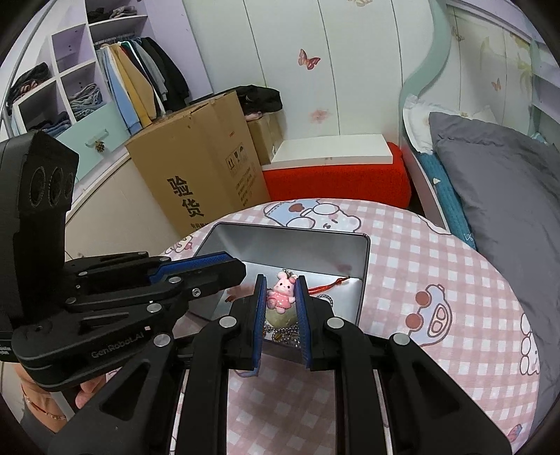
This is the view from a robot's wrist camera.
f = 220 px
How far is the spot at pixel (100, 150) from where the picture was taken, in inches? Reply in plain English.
The spot at pixel (100, 150) appears at a camera distance of 26.7in.
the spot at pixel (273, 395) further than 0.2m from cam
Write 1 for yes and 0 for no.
0
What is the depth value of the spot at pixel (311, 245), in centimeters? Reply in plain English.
Seen from the camera, the spot at pixel (311, 245) lies at a depth of 18.4cm.
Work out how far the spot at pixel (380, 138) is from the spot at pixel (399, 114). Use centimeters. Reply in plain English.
The direct distance between the spot at pixel (380, 138) and the spot at pixel (399, 114) works out to 20.1cm.
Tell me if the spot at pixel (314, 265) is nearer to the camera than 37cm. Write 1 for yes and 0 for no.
1
